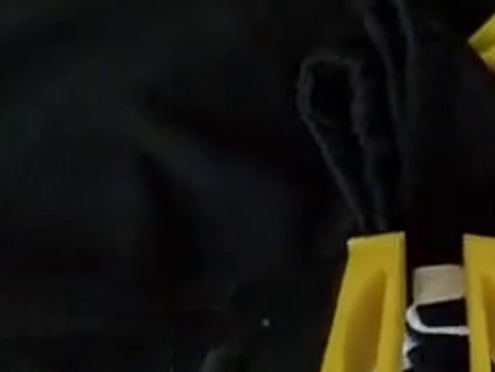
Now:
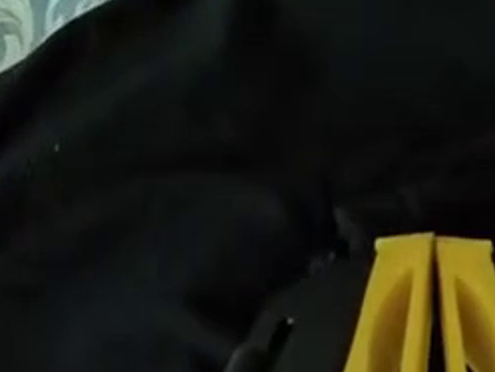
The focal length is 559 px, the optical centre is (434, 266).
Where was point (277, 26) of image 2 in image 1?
out of view
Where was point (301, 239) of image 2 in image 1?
[248, 51]
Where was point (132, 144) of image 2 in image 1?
out of view
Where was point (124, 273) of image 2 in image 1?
[72, 71]
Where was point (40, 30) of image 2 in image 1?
out of view
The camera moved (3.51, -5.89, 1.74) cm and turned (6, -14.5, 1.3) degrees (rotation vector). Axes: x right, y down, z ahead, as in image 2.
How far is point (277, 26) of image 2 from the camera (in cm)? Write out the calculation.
Match in image 1: out of view, so can't triangulate
Depth by eye: about 25.4 cm
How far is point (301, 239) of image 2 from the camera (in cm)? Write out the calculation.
Match in image 1: (248, 51)
Lens distortion: too large to triangulate
Depth by eye: about 24.2 cm
